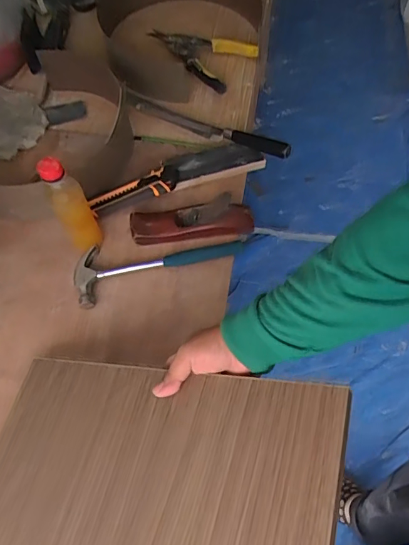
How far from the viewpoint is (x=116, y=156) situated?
2.691 feet

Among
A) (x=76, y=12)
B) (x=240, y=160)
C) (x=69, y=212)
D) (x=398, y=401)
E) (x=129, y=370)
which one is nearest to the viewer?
(x=129, y=370)

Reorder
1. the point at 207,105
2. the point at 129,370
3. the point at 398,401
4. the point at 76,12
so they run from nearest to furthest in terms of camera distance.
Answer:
the point at 129,370 → the point at 207,105 → the point at 76,12 → the point at 398,401

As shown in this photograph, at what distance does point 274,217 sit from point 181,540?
1.20 m

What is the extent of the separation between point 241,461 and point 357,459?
0.85 m

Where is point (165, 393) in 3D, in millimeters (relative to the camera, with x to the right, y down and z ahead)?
(-44, 136, 501)

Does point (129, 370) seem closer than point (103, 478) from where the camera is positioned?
No

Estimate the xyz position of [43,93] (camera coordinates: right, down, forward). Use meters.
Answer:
(-0.314, -0.348, 0.948)

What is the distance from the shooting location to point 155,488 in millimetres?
456

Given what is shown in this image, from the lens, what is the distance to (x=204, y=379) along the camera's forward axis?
1.635 feet

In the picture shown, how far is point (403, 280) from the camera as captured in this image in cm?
34.6

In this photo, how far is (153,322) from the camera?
69.0 centimetres

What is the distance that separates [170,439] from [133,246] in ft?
1.19

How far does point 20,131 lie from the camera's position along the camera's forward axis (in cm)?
87.2

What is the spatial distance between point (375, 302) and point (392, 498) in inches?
15.87

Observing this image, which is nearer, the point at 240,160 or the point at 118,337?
the point at 118,337

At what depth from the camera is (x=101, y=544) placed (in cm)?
45.9

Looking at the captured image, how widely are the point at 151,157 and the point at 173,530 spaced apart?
61.6 cm

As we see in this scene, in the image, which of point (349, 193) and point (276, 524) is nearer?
point (276, 524)

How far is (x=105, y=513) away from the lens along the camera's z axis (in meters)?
0.47

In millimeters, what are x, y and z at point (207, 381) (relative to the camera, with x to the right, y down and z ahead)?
(3, 122, 497)

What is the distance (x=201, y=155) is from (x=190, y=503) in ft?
1.91

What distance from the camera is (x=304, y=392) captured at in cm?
43.8
